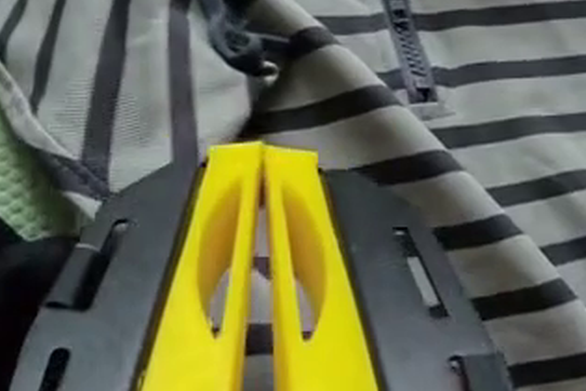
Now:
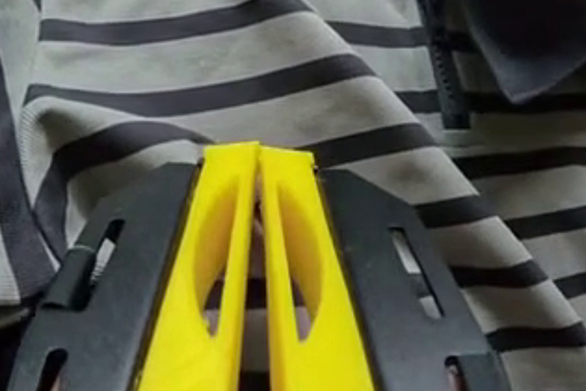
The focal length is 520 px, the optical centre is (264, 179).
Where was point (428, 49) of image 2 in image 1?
[390, 32]
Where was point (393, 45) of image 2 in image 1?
[356, 32]
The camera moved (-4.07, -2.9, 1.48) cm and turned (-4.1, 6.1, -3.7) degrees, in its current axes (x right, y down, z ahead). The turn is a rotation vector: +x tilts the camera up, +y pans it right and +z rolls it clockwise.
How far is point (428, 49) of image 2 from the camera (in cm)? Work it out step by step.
In image 1: (390, 32)
Lens distortion: too large to triangulate
Estimated depth ≈ 26.5 cm
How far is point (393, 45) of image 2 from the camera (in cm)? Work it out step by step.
In image 1: (356, 32)
Lens distortion: small
Without the rotation = (356, 32) rotated by (4.1, -6.1, 3.7) degrees = (312, -2)
Disparity in x = 312 - 393 = -81 px
Pixels from centre = 312 - 264 = 48 px
Depth = (focal length * move right - pixels from centre * move ahead) / disparity = (520 * (-4.07) - 48 * 1.48) / (-81) = (-2116.4 - 71.04) / (-81) = -2187.44 / (-81) = 27.0 cm
